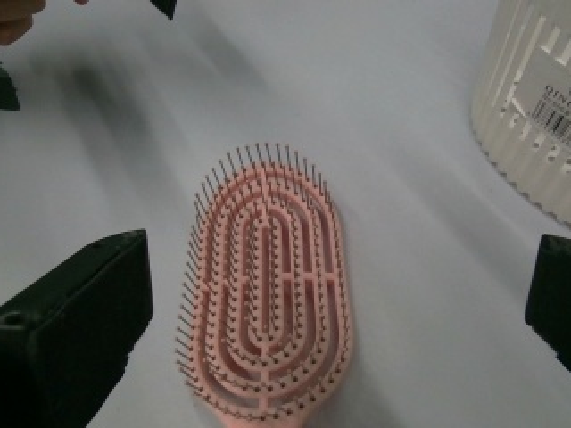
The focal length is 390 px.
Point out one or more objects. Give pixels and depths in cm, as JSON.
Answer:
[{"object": "hairbrush", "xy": [266, 295], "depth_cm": 17.1}]

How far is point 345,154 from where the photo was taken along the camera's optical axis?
0.729 ft

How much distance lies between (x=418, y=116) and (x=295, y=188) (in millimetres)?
94

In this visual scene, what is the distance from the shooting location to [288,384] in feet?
0.48

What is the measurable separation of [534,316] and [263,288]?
0.11 m

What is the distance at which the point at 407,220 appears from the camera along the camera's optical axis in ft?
0.64

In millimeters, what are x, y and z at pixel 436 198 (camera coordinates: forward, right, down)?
(199, 79, -8)

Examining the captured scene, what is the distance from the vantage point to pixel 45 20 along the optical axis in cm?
34.1

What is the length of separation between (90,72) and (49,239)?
0.474 feet

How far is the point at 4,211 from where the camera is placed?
0.23m

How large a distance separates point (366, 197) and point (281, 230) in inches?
2.04

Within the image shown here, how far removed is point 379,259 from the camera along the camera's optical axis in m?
0.19

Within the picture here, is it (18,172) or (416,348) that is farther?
(18,172)

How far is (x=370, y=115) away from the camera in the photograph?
0.24 metres

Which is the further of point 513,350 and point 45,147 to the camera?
point 45,147

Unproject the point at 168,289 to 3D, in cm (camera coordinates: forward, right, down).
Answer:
(19.2, -5.7, 3.7)

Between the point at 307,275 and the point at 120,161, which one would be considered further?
the point at 120,161

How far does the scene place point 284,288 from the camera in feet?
0.56
